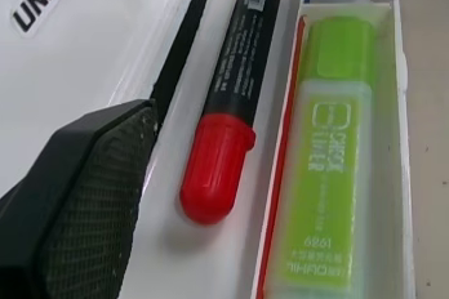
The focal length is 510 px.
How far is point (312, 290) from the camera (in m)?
0.126
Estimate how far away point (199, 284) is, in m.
0.148
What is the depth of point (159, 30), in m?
0.206
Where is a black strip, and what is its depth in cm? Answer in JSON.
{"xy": [179, 44], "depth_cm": 20.7}
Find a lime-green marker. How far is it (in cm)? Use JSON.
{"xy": [333, 161], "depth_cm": 15.0}
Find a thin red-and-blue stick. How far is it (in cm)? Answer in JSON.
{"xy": [281, 161], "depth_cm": 16.0}
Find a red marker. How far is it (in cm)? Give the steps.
Position in the image: (234, 92)
Edges: (210, 86), (257, 100)
Size in the image = √((257 - 210)² + (100 - 86)²) = 49 px
Physical size ≈ 1.7 cm
Distance = focal length · physical size / size in the image = 510 · 1.7 / 49 = 17.7 cm
